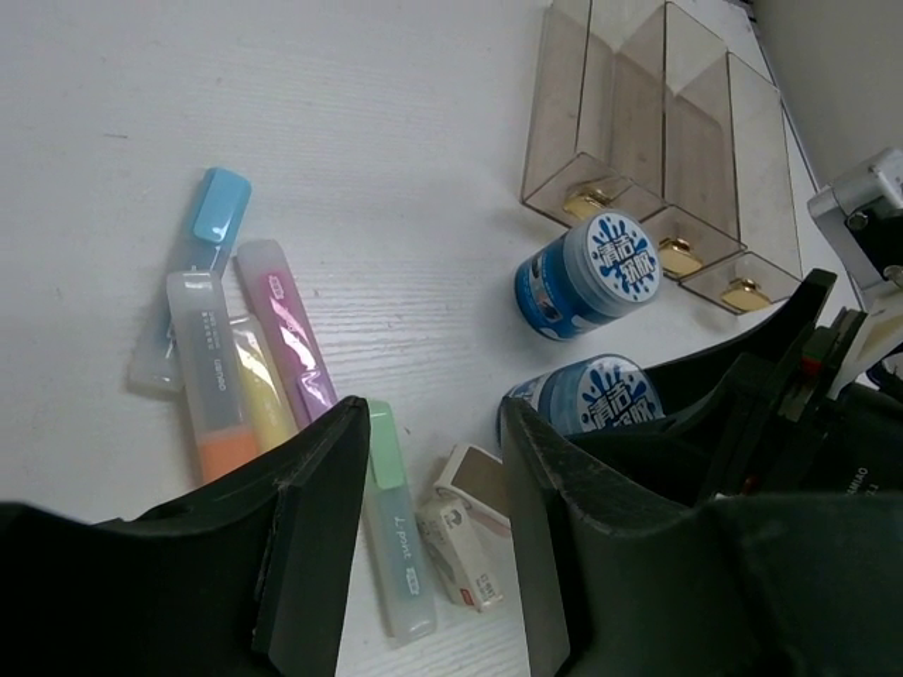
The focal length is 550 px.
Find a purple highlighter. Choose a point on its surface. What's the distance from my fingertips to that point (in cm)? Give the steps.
Where the fingertips would meet: pixel (433, 406), depth ~ 14.9 cm
Purple highlighter: pixel (264, 274), depth ~ 27.8 cm
Ahead = object depth - fingertip depth = 27.8 - 14.9 = 12.9 cm
Right of the fingertips ~ -9.0 cm
Down from the fingertips ~ -5.3 cm
Straight-line distance = sqrt(ahead**2 + right**2 + down**2) = sqrt(12.9**2 + (-9.0)**2 + (-5.3)**2) = 16.6 cm
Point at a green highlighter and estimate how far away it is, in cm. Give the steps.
Location: (405, 586)
Edge pixels: (367, 526), (413, 515)
Size in pixels = sqrt((413 - 367)**2 + (526 - 515)**2) = 47 px
Physical size ~ 2.4 cm
Distance = focal length * physical size / size in pixels = 550 * 2.4 / 47 = 28.1 cm
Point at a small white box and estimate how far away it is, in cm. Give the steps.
Location: (443, 521)
Edge pixels: (433, 500), (482, 611)
Size in pixels = sqrt((482 - 433)**2 + (611 - 500)**2) = 121 px
Physical size ~ 5.8 cm
Distance = focal length * physical size / size in pixels = 550 * 5.8 / 121 = 26.4 cm
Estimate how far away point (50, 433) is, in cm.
22.6
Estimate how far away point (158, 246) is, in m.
0.268
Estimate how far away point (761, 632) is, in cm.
3.1
